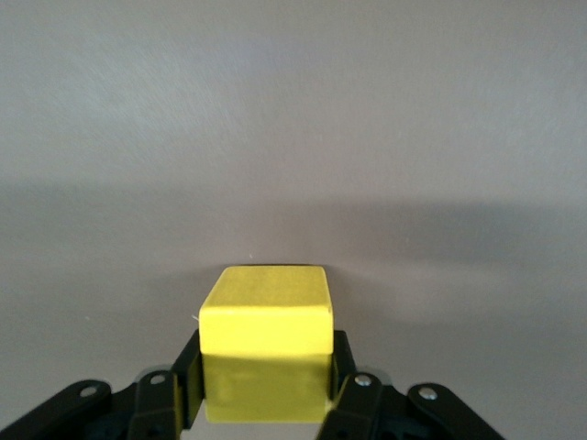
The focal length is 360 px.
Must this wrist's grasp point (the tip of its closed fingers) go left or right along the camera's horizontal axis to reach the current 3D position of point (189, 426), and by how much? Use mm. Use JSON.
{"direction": "left", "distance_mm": 27}

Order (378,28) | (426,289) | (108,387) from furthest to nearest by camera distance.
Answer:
(426,289) > (378,28) > (108,387)

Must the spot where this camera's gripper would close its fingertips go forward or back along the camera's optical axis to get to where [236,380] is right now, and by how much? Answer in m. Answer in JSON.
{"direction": "back", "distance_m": 0.032}

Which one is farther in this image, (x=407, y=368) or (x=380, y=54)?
(x=407, y=368)

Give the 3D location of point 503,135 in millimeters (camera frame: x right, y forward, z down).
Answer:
(99, 168, -41)

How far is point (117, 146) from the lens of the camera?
0.576ft

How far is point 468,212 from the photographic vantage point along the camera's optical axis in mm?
175

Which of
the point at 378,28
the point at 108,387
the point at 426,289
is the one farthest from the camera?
the point at 426,289

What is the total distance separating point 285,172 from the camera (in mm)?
175

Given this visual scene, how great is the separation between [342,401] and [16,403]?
208 mm

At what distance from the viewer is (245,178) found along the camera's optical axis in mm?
176

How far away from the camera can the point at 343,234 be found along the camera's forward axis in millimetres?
179

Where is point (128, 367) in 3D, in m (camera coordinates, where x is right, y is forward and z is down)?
(-0.094, 0.198, 0.082)

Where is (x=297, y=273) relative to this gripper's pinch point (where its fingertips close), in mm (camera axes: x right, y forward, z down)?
(12, 5, -35)

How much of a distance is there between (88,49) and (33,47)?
27 millimetres

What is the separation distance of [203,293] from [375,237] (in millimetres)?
95

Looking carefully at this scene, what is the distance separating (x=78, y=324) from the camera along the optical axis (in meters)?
0.194

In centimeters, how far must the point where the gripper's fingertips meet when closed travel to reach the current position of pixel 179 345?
6.1

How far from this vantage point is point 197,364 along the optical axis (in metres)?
0.135

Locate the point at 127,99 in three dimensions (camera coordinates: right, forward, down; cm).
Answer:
(-8.2, 17.1, -5.9)

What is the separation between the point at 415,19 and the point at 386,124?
1.88 inches

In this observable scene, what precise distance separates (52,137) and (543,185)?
24.3cm

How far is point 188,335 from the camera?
0.192 m

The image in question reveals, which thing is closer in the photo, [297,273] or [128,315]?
[297,273]

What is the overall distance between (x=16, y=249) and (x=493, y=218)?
0.248m

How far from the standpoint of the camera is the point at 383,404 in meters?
0.105

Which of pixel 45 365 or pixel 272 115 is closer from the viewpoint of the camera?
pixel 272 115
